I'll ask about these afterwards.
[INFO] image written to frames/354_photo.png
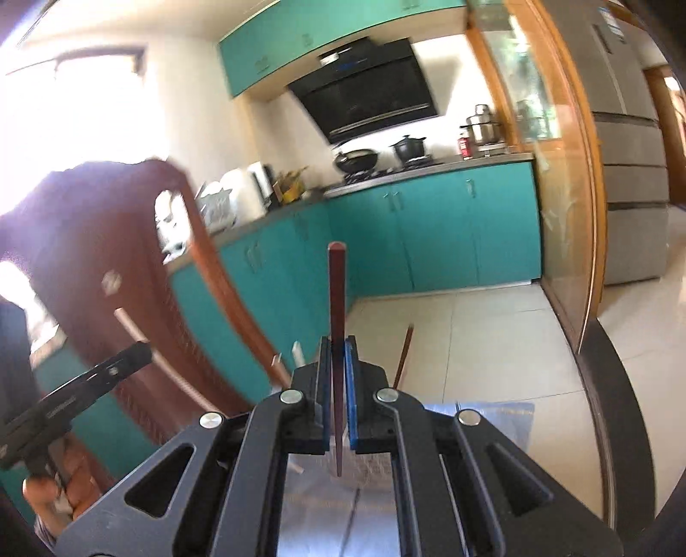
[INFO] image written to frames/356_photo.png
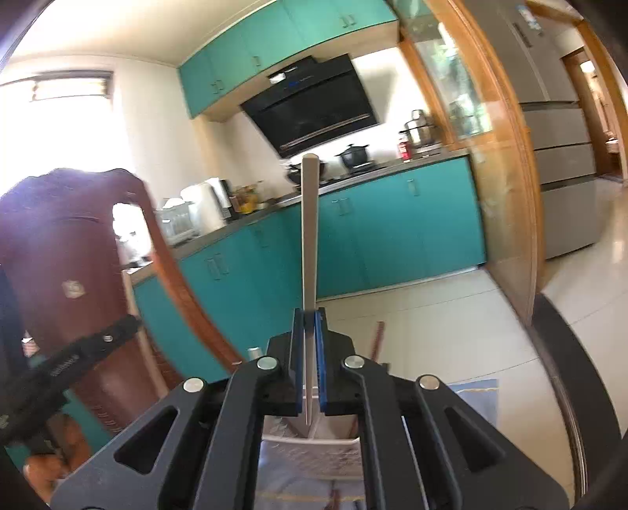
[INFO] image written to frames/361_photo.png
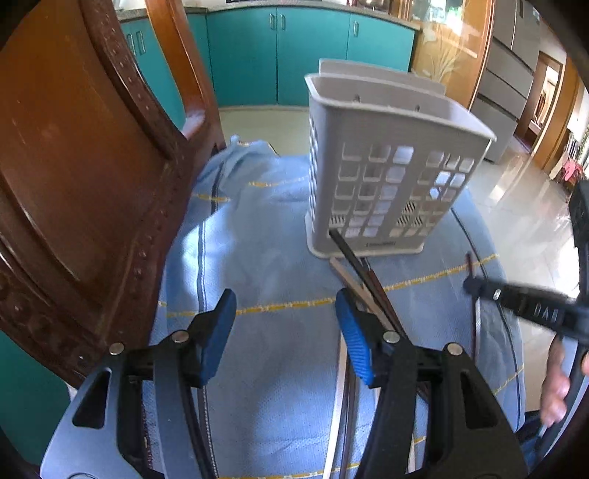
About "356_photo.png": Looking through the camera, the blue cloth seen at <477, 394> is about 29.1 cm away.
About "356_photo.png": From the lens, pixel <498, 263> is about 111.0 cm away.
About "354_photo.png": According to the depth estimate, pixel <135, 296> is 29.2 cm from the camera.
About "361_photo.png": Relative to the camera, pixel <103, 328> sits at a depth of 8.7 cm.
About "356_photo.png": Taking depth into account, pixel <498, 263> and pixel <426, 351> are 70.7 cm apart.
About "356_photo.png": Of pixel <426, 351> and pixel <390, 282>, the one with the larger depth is pixel <390, 282>.
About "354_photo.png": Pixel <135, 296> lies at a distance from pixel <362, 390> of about 36.4 cm.
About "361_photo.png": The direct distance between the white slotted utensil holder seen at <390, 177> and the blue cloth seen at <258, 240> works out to 14.3 cm.
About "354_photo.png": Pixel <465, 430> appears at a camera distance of 5.9 cm.
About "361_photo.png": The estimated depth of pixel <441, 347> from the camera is 16.2 cm.
